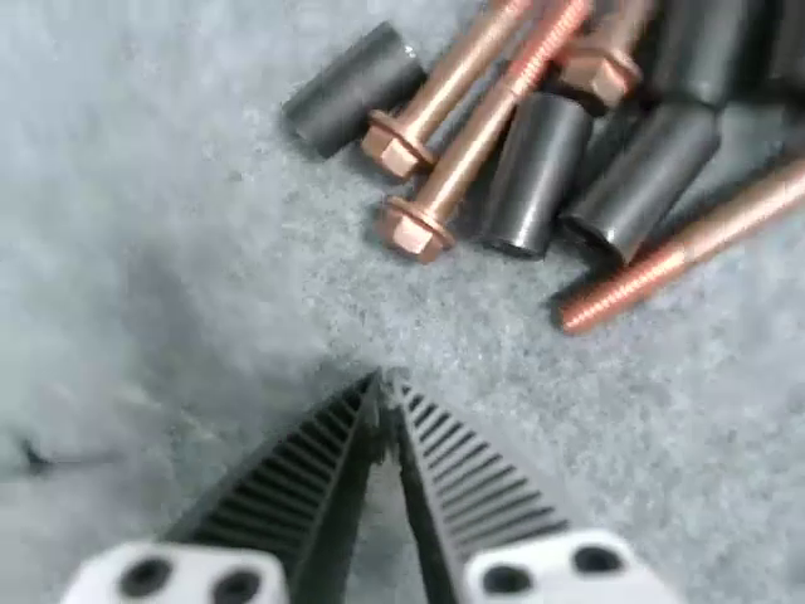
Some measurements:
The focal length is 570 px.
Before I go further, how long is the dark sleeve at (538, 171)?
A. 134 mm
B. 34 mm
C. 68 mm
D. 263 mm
B. 34 mm
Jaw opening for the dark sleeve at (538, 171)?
16 mm
